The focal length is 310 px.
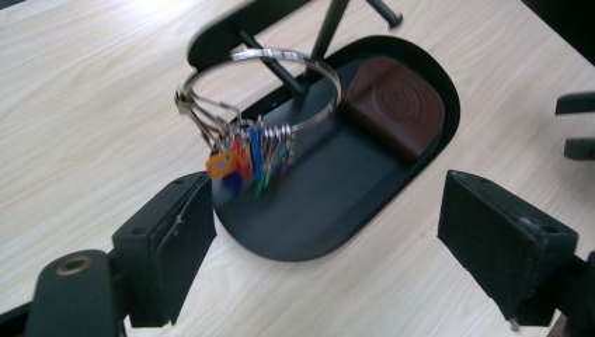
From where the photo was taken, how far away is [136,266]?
6.5cm

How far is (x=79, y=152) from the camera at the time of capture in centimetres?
27.5

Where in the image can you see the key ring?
[263,90]

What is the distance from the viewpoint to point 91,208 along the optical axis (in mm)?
263

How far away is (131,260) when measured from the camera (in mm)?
64

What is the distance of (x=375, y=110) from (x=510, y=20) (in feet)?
0.993

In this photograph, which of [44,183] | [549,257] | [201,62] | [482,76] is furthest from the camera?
[482,76]

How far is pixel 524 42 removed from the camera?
0.425 meters

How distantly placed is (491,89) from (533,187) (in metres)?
0.132

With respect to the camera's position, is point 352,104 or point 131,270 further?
point 352,104

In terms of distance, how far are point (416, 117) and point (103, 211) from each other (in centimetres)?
31.1

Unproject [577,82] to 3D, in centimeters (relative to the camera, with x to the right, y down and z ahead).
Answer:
(38.7, -12.0, 41.8)

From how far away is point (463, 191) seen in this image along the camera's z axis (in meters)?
0.086

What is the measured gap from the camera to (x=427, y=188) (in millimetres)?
327

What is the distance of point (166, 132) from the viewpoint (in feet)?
0.969

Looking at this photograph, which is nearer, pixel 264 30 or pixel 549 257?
pixel 549 257

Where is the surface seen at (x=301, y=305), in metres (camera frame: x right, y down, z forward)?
(0.003, 0.121, 0.269)

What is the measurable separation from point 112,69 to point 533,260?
35.8 cm
